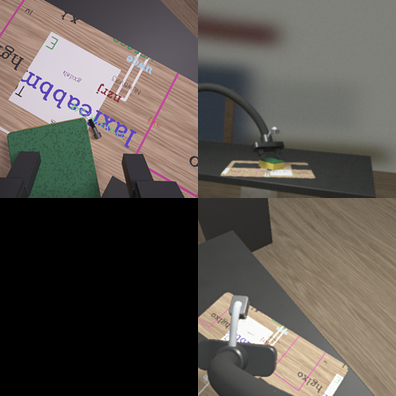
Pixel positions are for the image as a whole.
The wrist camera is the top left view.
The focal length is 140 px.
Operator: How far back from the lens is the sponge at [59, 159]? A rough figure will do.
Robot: 12 centimeters
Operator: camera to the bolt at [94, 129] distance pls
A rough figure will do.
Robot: 15 centimeters
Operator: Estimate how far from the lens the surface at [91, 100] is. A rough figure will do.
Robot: 16 centimeters
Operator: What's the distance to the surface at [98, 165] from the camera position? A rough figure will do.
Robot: 15 centimeters
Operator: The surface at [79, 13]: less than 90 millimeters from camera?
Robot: no
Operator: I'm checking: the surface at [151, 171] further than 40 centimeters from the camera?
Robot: no
